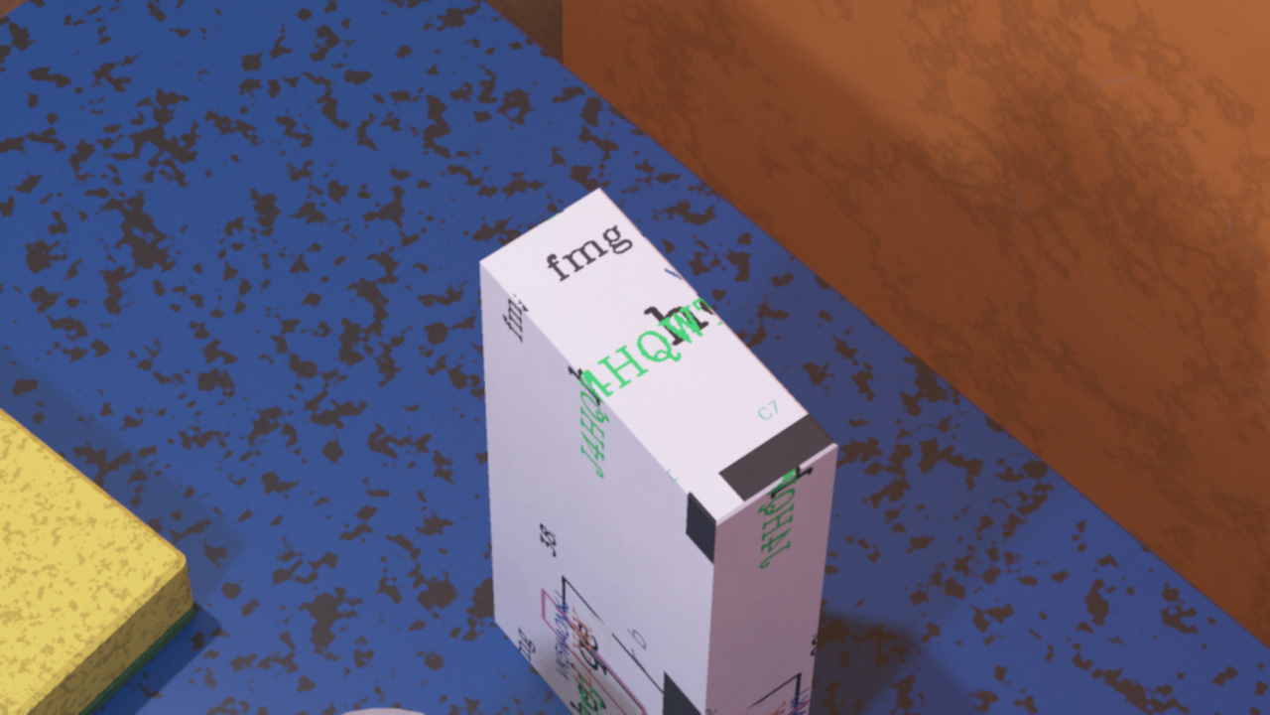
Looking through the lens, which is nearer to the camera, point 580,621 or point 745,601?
point 745,601

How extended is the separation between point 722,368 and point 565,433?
5.3 cm

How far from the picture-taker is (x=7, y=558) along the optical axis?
3.376 feet

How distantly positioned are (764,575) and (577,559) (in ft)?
0.249

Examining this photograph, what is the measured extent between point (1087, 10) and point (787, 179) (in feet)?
0.814

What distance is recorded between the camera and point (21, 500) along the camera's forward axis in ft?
3.410

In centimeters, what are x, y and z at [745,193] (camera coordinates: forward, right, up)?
(145.5, 4.4, 6.5)

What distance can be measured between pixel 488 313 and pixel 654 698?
12.2 centimetres

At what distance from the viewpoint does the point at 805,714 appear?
39.02 inches

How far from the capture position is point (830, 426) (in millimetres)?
1095

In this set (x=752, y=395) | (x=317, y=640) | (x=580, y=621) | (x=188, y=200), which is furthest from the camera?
(x=188, y=200)

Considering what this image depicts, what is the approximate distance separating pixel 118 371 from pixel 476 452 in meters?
0.111

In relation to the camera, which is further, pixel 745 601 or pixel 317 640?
pixel 317 640

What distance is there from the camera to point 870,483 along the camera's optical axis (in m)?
1.085

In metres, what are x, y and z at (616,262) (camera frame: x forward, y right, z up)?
(0.903, -0.005, 0.023)

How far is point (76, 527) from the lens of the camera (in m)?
1.035

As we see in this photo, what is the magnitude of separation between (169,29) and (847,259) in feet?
1.142

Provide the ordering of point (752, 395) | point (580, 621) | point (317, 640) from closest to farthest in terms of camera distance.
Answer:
point (752, 395) → point (580, 621) → point (317, 640)

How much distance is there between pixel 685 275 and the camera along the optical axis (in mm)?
1124

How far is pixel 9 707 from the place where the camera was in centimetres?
100.4

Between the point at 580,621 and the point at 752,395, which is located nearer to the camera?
the point at 752,395

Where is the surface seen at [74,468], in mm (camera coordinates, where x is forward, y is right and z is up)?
(1047, -160, -32)

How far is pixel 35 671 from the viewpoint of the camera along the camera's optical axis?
1.010 metres
